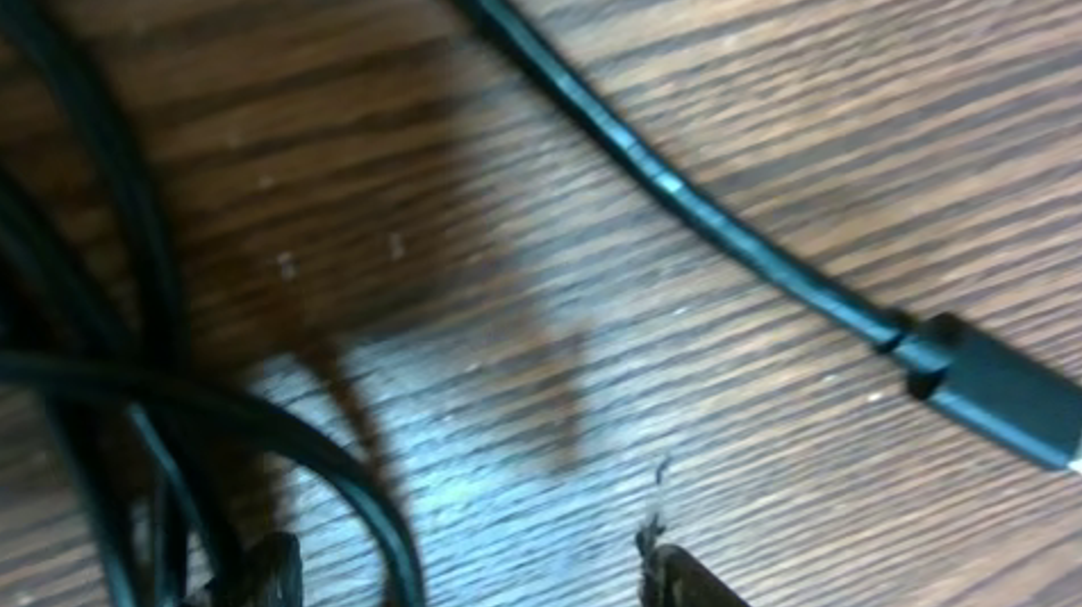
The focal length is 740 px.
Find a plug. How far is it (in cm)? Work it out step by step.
Position in the image: (974, 378)
Endpoints: (984, 435), (1028, 355)
Apparent span = √((1028 − 984)² + (435 − 355)²) = 91 px
Real span ≈ 1.2 cm
Depth = focal length × real span ÷ apparent span = 740 × 1.2 ÷ 91 = 9.8 cm
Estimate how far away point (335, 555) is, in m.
0.105
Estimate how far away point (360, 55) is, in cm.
7.8
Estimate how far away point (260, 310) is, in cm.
8.7
